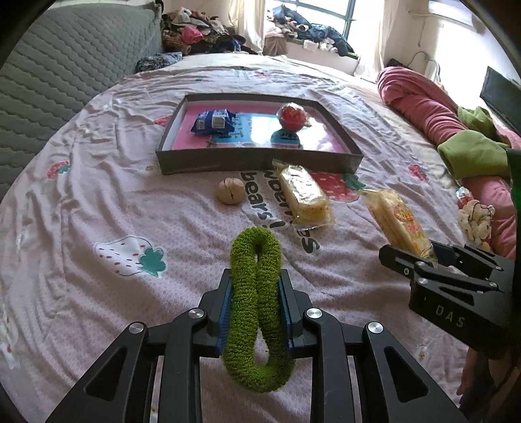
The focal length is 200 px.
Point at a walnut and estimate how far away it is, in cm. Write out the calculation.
Pixel: (230, 191)
Edges: (215, 191), (245, 191)
Size in the image = 245 - 215 = 30 px
Actual size ≈ 3.4 cm
Depth = focal length * actual size / size in the image = 200 * 3.4 / 30 = 22.7 cm
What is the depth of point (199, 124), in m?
0.291
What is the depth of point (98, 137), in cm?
29.1
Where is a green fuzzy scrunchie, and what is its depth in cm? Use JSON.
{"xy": [257, 293], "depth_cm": 10.3}
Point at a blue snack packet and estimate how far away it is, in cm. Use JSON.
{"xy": [213, 121], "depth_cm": 29.2}
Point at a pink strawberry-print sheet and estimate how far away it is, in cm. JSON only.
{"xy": [98, 202], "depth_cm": 19.6}
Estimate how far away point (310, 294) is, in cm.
15.6
